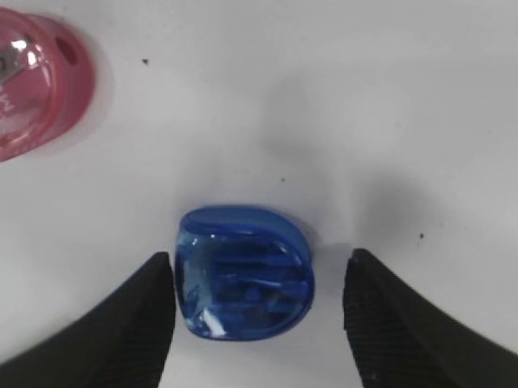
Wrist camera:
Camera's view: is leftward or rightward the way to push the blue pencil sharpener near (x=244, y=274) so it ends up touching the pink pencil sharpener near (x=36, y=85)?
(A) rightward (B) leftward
B
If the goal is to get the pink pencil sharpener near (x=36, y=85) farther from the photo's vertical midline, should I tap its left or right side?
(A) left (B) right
B
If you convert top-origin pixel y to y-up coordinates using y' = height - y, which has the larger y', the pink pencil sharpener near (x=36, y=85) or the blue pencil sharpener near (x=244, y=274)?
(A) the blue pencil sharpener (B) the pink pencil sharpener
B
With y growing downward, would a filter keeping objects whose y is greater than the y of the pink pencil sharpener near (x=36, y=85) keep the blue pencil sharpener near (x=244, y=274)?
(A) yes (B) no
A
